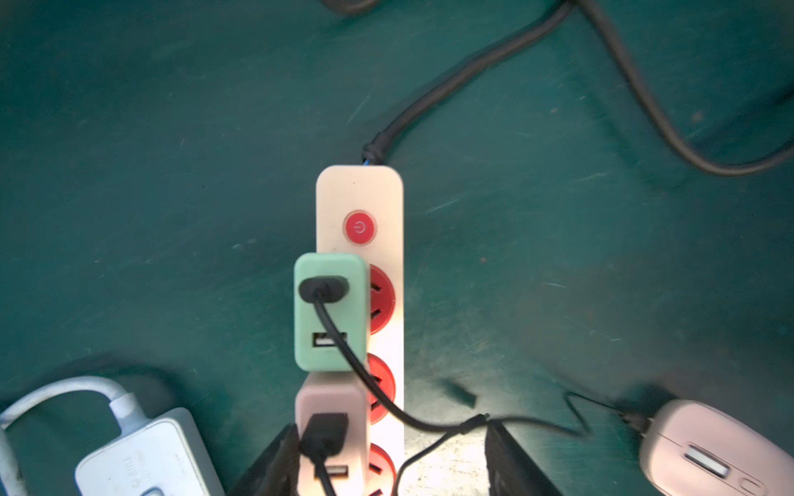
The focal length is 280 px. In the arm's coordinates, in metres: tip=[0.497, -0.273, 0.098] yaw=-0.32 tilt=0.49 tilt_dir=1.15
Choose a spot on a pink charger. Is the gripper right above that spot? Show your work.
Pink charger: pixel (331, 399)
Going straight down, the gripper lands at: (387, 374)
Offset right in the picture ≈ -0.021 m
Offset up in the picture ≈ 0.008 m (measured in the arm's xy plane; from this camera angle, the point appears below the landing spot)
Picture right, in the arm's axes = (cos(yaw), sin(yaw)) = (cos(-0.32), sin(-0.32)) = (0.949, -0.315)
Picture up, in the arm's axes = (-sin(yaw), cos(yaw)) = (0.315, 0.949)
Move = offset right × picture right + offset up × picture up = -0.021 × (0.949, -0.315) + 0.008 × (0.315, 0.949) = (-0.017, 0.014) m
Target = tip + move = (0.497, -0.273) + (-0.017, 0.014) = (0.480, -0.259) m
Length of the move = √((-0.017)² + 0.014²) = 0.022 m
Lined up (within 0.02 m)? 0.022 ≥ 0.02, so no
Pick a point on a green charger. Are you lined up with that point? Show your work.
Green charger: pixel (331, 311)
Going straight down, the gripper lands at: (387, 374)
Offset right in the picture ≈ -0.021 m
Offset up in the picture ≈ 0.037 m
Picture right, in the arm's axes = (cos(yaw), sin(yaw)) = (cos(-0.32), sin(-0.32)) = (0.949, -0.315)
Picture up, in the arm's axes = (-sin(yaw), cos(yaw)) = (0.315, 0.949)
Move = offset right × picture right + offset up × picture up = -0.021 × (0.949, -0.315) + 0.037 × (0.315, 0.949) = (-0.008, 0.042) m
Target = tip + move = (0.497, -0.273) + (-0.008, 0.042) = (0.489, -0.231) m
Length of the move = √((-0.008)² + 0.042²) = 0.043 m
Lined up (within 0.02 m)? 0.043 ≥ 0.02, so no
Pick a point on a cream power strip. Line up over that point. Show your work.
Cream power strip: pixel (360, 193)
Going straight down, the gripper lands at: (387, 374)
Offset right in the picture ≈ -0.012 m
Offset up in the picture ≈ 0.089 m
Picture right, in the arm's axes = (cos(yaw), sin(yaw)) = (cos(-0.32), sin(-0.32)) = (0.949, -0.315)
Picture up, in the arm's axes = (-sin(yaw), cos(yaw)) = (0.315, 0.949)
Move = offset right × picture right + offset up × picture up = -0.012 × (0.949, -0.315) + 0.089 × (0.315, 0.949) = (0.017, 0.088) m
Target = tip + move = (0.497, -0.273) + (0.017, 0.088) = (0.514, -0.185) m
Length of the move = √(0.017² + 0.088²) = 0.090 m
Lined up before the move (within 0.02 m)? 0.090 ≥ 0.02, so no
